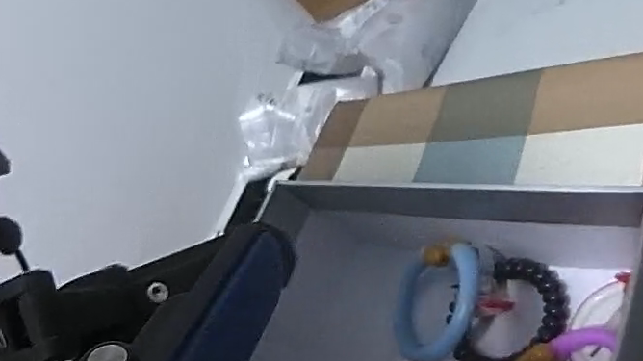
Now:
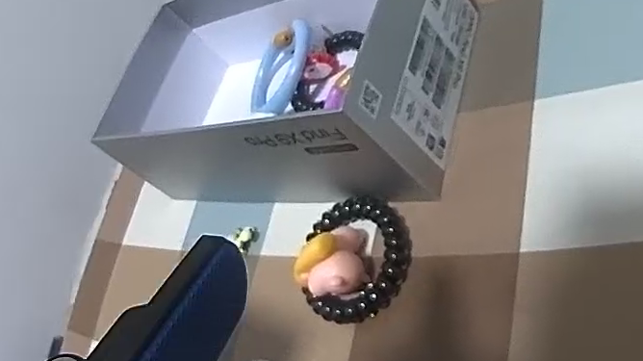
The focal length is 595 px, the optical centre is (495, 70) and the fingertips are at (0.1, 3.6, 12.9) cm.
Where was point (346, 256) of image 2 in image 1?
out of view
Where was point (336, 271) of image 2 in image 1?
out of view
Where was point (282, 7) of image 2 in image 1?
[442, 223]
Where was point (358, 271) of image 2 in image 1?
out of view
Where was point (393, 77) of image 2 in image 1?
out of view
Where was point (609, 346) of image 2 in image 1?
out of view
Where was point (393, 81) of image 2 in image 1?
out of view
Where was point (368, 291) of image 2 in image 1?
out of view
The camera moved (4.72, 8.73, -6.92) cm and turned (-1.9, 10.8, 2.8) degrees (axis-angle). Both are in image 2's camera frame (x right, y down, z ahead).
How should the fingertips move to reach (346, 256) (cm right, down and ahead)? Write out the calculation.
Match in image 1: out of view, so can't triangulate
Depth by eye ≈ 19.9 cm
Right of the camera ≈ -5.3 cm
Down from the camera ≈ 6.6 cm
Offset = (right, down, depth) − fingertips = (-5.3, 6.6, 19.9) − (0.1, 3.6, 12.9) = (-5.4, 3.0, 7.0) cm
Between the fingers? no
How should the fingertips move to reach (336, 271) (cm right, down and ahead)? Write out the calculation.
Match in image 1: out of view, so can't triangulate
Depth by eye ≈ 19.3 cm
Right of the camera ≈ -5.5 cm
Down from the camera ≈ 7.0 cm
Offset = (right, down, depth) − fingertips = (-5.5, 7.0, 19.3) − (0.1, 3.6, 12.9) = (-5.6, 3.4, 6.4) cm
Between the fingers? no
